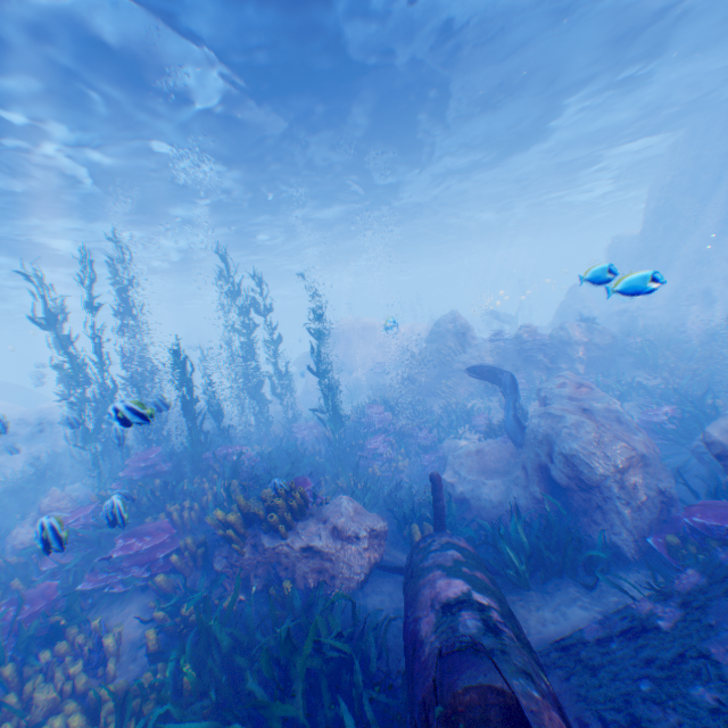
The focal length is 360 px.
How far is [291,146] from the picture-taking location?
1559cm

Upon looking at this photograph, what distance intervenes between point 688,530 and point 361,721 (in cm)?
560

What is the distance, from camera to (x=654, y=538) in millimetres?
6129

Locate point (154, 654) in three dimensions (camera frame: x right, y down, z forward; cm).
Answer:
(-295, 408, 511)

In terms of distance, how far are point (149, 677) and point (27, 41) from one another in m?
13.8

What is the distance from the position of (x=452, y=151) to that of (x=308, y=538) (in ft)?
63.7

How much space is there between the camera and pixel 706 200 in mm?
21328

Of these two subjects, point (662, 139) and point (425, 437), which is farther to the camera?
point (662, 139)

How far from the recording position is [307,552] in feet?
21.2

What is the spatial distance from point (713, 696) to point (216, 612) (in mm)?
5709

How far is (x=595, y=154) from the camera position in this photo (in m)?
22.4

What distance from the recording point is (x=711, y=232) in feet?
70.0

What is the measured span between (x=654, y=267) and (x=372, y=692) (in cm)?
3122

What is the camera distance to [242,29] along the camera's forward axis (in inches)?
375

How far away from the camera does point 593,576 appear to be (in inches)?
235

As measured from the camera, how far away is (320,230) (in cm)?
2844

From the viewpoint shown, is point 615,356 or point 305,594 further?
point 615,356

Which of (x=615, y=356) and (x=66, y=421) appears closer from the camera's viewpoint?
(x=66, y=421)

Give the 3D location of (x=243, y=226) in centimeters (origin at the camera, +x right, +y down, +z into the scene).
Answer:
(-814, -930, 2469)

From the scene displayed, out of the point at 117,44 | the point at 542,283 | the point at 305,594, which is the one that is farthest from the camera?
the point at 542,283

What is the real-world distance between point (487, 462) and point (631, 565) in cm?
403

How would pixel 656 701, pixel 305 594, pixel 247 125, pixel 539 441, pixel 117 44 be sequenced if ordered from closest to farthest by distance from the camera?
pixel 656 701, pixel 305 594, pixel 539 441, pixel 117 44, pixel 247 125

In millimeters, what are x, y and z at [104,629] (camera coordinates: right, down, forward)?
(-4097, 4187, 5738)
